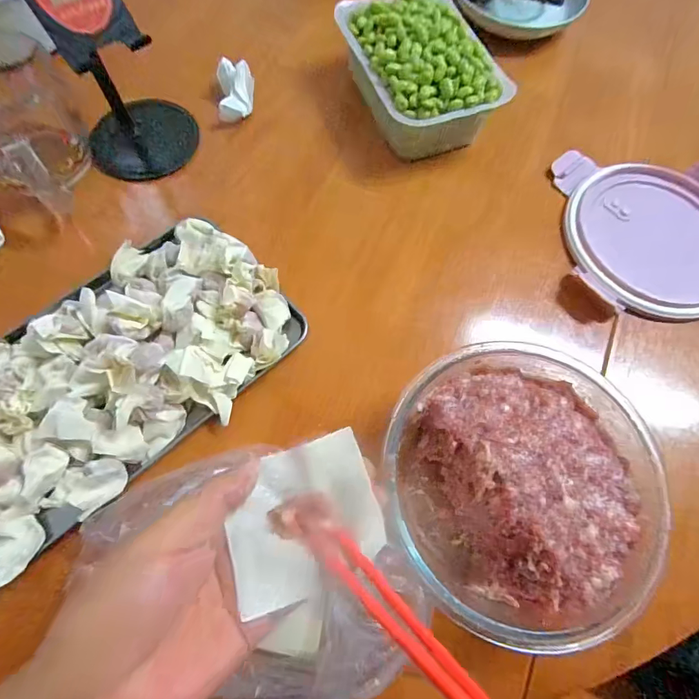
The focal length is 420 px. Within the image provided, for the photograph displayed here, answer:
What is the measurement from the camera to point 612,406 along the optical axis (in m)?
0.259

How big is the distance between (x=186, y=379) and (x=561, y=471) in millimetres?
249

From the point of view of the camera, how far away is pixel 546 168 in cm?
41.3

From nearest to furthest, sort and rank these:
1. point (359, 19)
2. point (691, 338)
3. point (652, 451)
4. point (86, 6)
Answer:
point (652, 451)
point (86, 6)
point (691, 338)
point (359, 19)

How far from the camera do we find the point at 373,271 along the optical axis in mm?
361

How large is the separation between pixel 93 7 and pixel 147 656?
16.06 inches

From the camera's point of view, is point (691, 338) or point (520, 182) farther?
point (520, 182)

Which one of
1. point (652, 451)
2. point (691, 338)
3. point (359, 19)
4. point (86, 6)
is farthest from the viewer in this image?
point (359, 19)

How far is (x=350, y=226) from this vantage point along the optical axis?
0.378 m

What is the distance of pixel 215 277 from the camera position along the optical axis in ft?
1.092

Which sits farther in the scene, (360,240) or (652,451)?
(360,240)

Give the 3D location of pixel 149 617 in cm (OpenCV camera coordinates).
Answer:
(-8.2, 11.0, 17.1)

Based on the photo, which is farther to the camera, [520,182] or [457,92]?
[520,182]

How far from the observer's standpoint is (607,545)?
0.236m

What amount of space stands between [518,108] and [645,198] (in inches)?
6.03

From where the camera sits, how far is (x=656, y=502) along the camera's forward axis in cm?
23.9

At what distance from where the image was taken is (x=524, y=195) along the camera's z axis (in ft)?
1.314

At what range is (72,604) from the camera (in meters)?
0.160

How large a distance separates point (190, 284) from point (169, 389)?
79 millimetres

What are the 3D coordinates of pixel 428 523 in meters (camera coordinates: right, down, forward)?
(0.053, 0.117, 0.279)

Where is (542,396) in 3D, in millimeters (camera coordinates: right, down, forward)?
(126, 31, 270)

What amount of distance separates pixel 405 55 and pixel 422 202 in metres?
0.124

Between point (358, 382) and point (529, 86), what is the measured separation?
0.368 m
